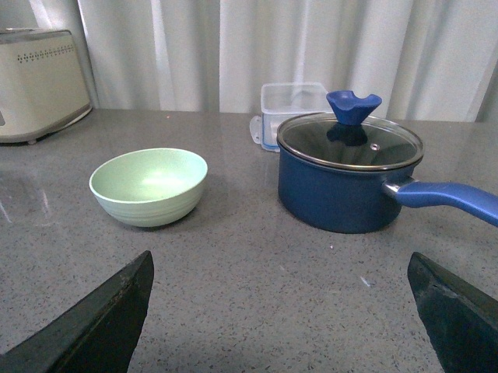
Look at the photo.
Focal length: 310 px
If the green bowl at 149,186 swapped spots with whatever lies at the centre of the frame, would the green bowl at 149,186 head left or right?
Right.
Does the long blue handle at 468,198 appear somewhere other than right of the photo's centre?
No.
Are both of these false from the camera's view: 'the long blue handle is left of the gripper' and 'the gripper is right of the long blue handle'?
Yes.
